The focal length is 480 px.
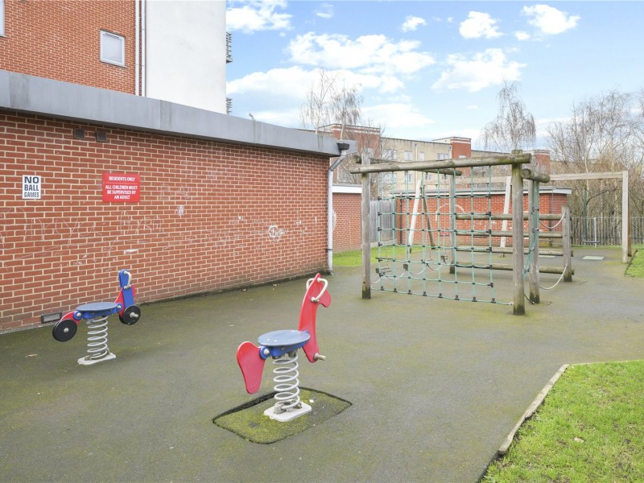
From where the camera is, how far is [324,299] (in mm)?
4182

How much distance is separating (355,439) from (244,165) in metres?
7.09

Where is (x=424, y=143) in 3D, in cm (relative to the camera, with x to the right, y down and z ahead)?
(992, -948, 4668)

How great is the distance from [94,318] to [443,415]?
358 centimetres

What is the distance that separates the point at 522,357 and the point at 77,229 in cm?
613

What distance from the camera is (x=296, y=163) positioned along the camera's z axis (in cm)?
1075

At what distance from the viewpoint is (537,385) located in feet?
14.1

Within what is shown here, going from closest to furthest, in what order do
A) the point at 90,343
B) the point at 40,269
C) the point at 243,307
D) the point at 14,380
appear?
1. the point at 14,380
2. the point at 90,343
3. the point at 40,269
4. the point at 243,307

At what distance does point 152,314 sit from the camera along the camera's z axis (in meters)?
7.19

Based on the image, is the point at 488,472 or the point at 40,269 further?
the point at 40,269

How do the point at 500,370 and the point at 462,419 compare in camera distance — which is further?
the point at 500,370

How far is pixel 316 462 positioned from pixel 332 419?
0.63 m

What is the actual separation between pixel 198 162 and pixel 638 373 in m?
7.11

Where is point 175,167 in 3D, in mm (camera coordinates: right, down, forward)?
(-2534, -1277, 8227)

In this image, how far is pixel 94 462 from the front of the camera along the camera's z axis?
2.95m

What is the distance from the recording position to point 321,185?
37.6 feet

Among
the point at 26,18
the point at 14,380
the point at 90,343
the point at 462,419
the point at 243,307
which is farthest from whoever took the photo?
the point at 26,18

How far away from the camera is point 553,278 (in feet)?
37.0

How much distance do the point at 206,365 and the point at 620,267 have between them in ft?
38.9

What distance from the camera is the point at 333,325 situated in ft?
21.7

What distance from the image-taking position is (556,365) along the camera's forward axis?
488cm

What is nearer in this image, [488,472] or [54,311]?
[488,472]

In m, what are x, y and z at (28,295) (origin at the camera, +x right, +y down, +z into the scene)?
(-3.96, 0.73, 6.35)
